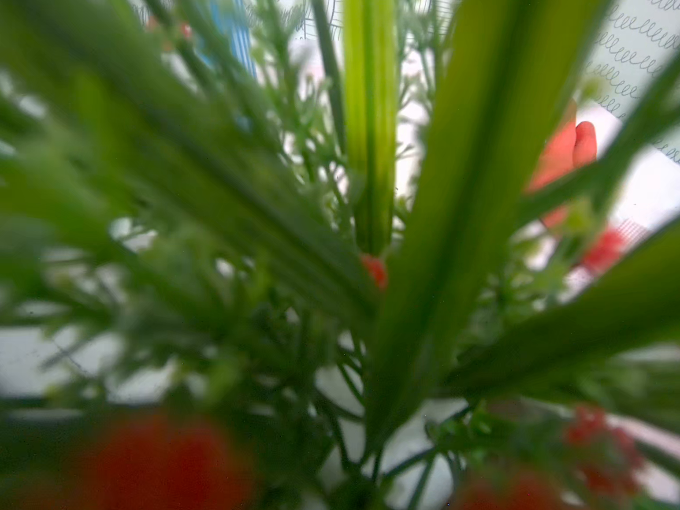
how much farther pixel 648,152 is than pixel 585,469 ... 0.21 m
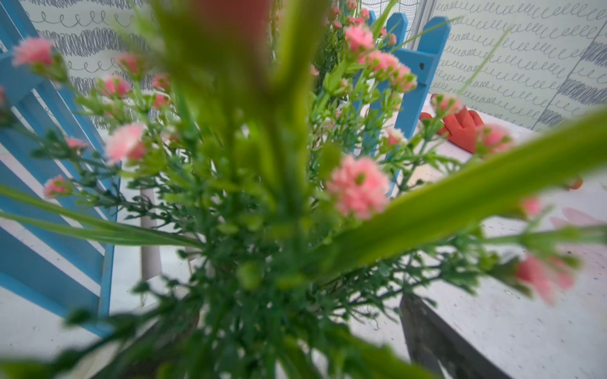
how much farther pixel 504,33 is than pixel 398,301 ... 0.28 m
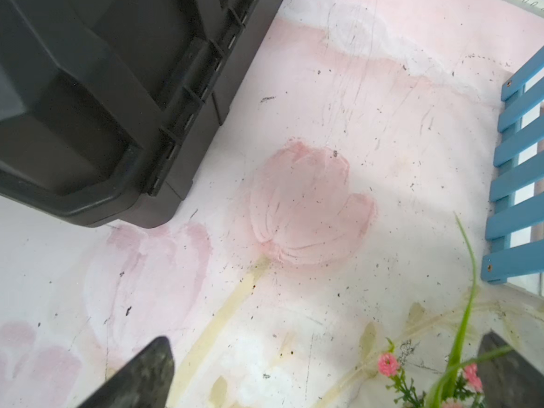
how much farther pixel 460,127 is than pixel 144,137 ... 0.13 m
